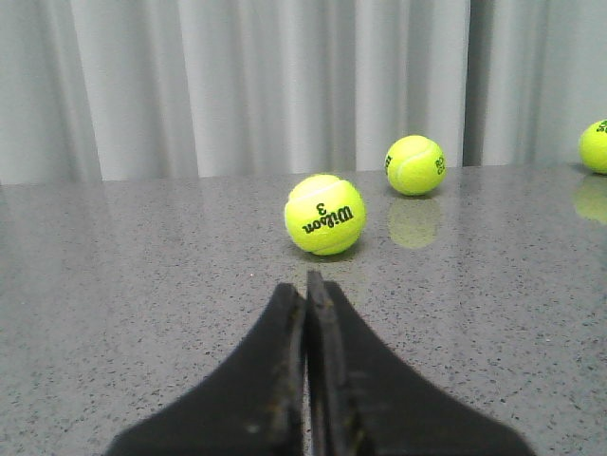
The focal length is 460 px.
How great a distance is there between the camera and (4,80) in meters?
0.640

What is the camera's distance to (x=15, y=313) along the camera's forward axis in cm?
33.7

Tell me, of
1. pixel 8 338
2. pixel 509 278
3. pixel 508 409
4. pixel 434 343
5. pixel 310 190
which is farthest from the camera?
pixel 310 190

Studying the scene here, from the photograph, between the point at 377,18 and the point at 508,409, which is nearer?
the point at 508,409

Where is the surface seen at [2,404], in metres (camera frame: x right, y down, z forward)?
(-0.159, 0.104, 0.246)

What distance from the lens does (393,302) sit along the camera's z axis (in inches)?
12.52

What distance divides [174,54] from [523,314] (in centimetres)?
54.3

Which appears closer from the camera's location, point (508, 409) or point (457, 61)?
point (508, 409)

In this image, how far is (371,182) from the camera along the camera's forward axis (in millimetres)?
605

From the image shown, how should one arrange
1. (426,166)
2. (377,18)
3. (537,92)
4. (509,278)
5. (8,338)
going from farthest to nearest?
(537,92) → (377,18) → (426,166) → (509,278) → (8,338)

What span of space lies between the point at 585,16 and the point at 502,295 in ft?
1.566

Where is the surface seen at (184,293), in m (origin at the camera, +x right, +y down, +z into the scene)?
(-0.090, 0.065, 0.350)

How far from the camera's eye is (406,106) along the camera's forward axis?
66.2 centimetres

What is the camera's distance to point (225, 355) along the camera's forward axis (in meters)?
0.271

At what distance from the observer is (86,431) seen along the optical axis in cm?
22.5

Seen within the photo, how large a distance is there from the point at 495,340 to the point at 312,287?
198mm

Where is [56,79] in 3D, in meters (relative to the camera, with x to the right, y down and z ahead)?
(-0.350, -0.180, 0.662)

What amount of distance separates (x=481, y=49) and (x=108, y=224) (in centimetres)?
51.6

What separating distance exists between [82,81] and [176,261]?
375 millimetres

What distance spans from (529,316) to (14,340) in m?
0.328

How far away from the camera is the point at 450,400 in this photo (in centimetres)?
6.8

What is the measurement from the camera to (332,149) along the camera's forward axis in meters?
0.684

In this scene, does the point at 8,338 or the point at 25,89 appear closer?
the point at 8,338
